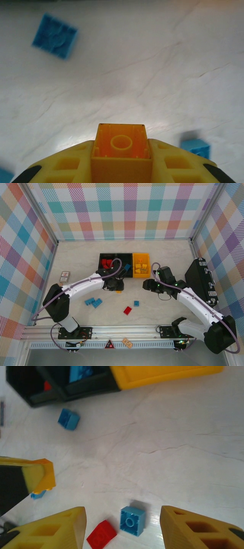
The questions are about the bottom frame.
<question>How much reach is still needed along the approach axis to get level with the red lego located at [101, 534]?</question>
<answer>Close to 9.8 centimeters.</answer>
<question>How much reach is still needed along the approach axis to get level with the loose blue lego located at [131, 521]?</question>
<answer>Close to 8.9 centimeters.</answer>
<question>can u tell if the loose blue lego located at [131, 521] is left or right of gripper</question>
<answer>Right.</answer>
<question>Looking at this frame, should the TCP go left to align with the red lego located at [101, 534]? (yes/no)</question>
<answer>Yes.</answer>
